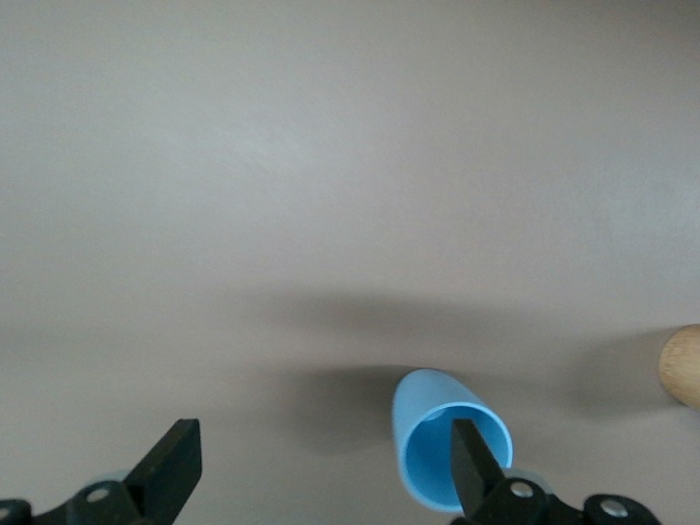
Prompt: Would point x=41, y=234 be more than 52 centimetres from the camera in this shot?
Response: No

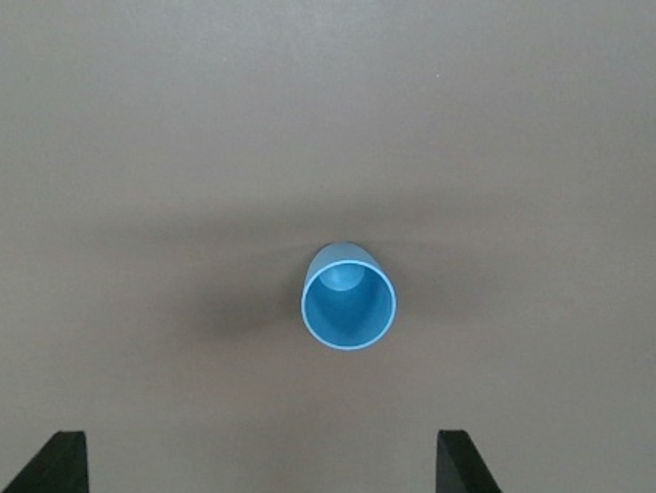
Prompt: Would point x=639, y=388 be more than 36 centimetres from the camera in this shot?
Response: Yes

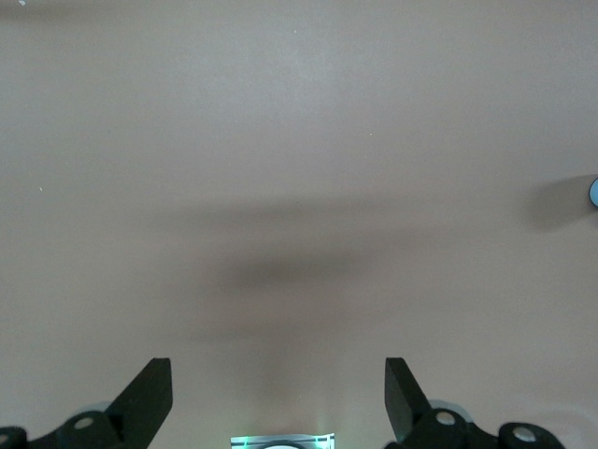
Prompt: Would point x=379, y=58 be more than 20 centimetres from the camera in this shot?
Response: Yes

